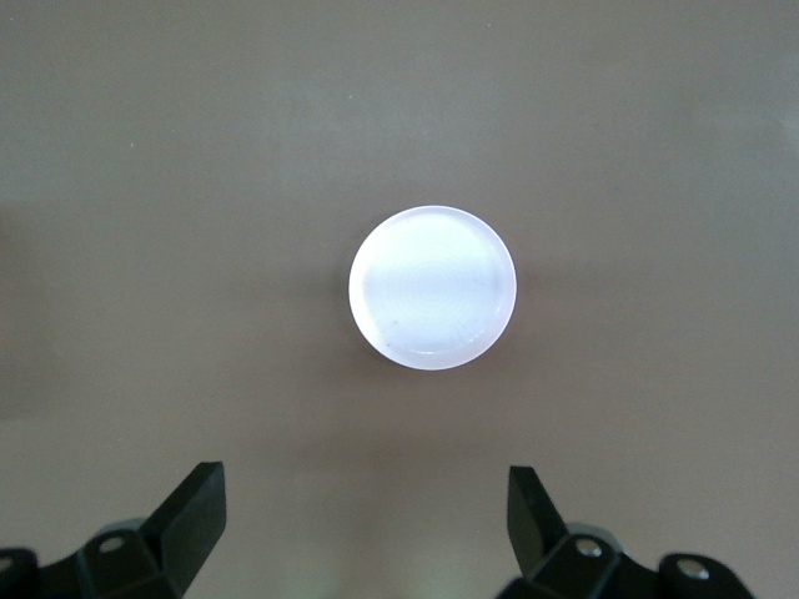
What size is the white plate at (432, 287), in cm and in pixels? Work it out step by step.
Real size ≈ 18.6 cm
Opposite edges: (348, 288), (517, 288)
Size in pixels = 517 − 348 = 169 px
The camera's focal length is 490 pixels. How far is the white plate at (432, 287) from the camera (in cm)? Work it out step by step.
Depth = focal length × real size ÷ size in pixels = 490 × 18.6 ÷ 169 = 53.9 cm
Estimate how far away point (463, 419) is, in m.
0.584
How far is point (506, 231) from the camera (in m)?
0.537
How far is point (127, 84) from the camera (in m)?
0.502
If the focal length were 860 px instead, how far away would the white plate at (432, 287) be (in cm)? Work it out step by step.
Depth = focal length × real size ÷ size in pixels = 860 × 18.6 ÷ 169 = 94.7 cm
